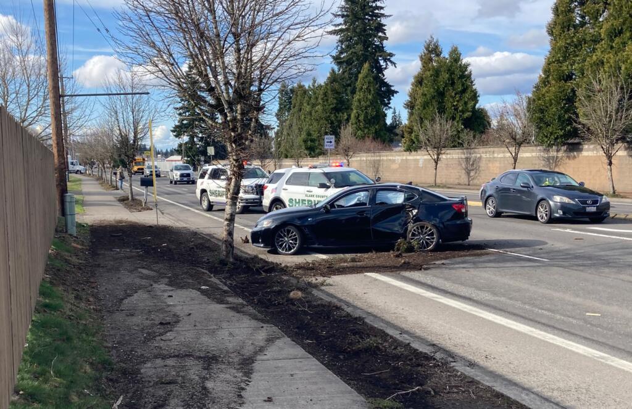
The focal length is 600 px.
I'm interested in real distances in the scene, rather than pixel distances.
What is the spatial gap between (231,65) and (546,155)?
2931 centimetres

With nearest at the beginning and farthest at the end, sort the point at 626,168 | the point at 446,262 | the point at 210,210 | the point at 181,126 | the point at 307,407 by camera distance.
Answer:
the point at 307,407, the point at 446,262, the point at 181,126, the point at 210,210, the point at 626,168

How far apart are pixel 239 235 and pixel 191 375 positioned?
11028 millimetres

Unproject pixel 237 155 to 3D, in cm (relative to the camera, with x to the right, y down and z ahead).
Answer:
(-140, -88, 1072)

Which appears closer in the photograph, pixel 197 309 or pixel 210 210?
pixel 197 309

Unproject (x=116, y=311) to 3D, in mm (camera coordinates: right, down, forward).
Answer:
(-2601, 1399, 7844)

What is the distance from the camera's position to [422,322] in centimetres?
748

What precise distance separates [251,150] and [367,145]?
44794 millimetres

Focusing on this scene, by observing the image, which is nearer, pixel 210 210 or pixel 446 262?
pixel 446 262

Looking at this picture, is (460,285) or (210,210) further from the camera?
(210,210)

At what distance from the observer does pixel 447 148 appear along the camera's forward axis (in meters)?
44.1

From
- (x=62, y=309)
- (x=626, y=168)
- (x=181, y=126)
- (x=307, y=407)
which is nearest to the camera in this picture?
(x=307, y=407)

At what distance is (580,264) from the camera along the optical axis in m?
11.0

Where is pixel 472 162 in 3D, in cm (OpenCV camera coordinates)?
(1086, -291, 4178)

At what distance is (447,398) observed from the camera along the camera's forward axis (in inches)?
201

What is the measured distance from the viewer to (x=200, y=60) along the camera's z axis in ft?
34.3

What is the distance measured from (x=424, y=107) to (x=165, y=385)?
42082 millimetres

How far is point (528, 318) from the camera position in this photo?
756 centimetres

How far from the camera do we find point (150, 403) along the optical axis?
488 centimetres

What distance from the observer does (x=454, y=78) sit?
44.0 metres

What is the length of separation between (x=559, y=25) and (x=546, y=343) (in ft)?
105

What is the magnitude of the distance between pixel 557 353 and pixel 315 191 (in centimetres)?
1192

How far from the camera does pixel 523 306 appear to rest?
8.14m
